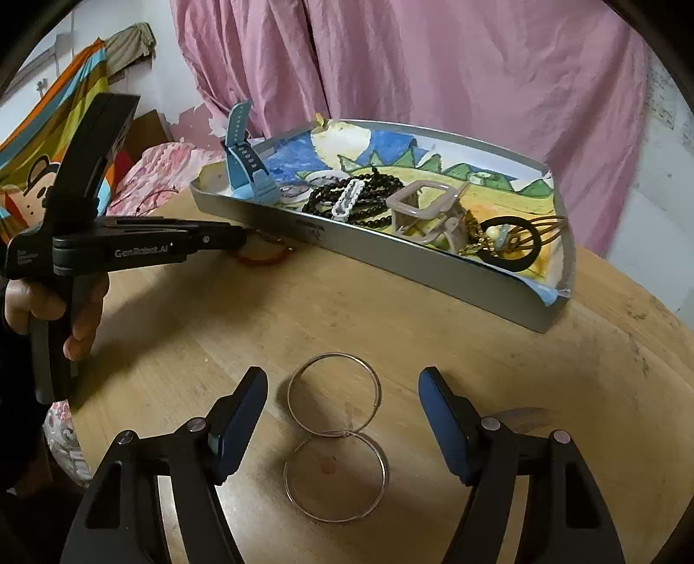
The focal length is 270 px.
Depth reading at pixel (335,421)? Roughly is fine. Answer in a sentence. The camera sees pixel (335,421) at a depth of 116 mm.
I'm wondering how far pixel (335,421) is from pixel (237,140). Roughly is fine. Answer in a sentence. The 3D distance between pixel (237,140) and pixel (335,421) comes to 242 mm.
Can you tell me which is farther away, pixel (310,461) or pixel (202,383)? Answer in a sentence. For pixel (310,461) versus pixel (202,383), the deeper object is pixel (202,383).
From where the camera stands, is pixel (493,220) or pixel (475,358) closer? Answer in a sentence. Of pixel (493,220) and pixel (475,358), the camera is closer to pixel (475,358).
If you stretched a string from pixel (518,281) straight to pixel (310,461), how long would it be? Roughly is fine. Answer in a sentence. A string stretched from pixel (518,281) to pixel (310,461) would measure 131 mm.
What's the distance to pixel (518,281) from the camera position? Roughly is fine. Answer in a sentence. In camera coordinates, pixel (518,281) has a depth of 111 mm.
